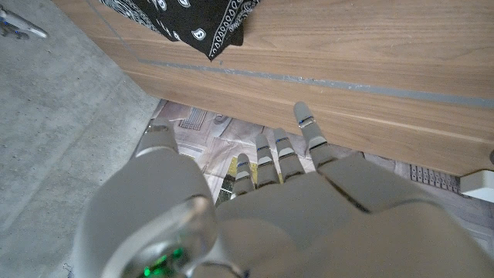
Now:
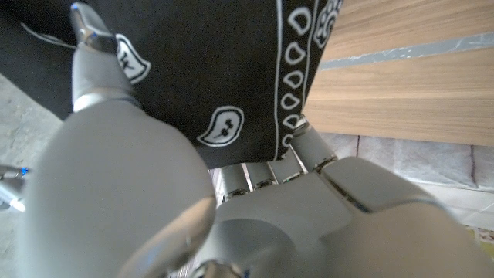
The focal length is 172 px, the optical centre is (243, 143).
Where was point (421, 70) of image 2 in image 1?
[277, 86]
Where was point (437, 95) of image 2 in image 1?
[286, 102]
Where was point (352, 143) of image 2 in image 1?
[259, 130]
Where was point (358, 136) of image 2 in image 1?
[263, 126]
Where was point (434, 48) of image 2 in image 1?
[277, 76]
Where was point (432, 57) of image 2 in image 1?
[278, 81]
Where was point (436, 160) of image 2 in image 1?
[294, 143]
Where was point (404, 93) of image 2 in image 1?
[275, 98]
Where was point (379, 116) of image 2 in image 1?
[269, 112]
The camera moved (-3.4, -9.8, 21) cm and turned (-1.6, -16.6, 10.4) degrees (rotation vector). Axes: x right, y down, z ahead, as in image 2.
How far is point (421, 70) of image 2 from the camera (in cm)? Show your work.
Same point in image 1: (277, 86)
Lens distortion: small, but non-square pixels can throw off triangulation
Estimated depth ≈ 22.6 cm
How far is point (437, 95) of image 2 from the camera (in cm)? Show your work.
Same point in image 1: (286, 102)
Lens distortion: small
Without the rotation = (286, 102) rotated by (1.6, 16.6, -10.4) degrees = (335, 79)
Shift in x = 335 - 437 = -102 px
Pixels from centre = 335 - 243 = 92 px
Depth = (focal length * move right - pixels from centre * move ahead) / shift = (172 * (-3.4) - 92 * 21) / (-102) = (-584.8 - 1932) / (-102) = -2516.8 / (-102) = 24.7 cm
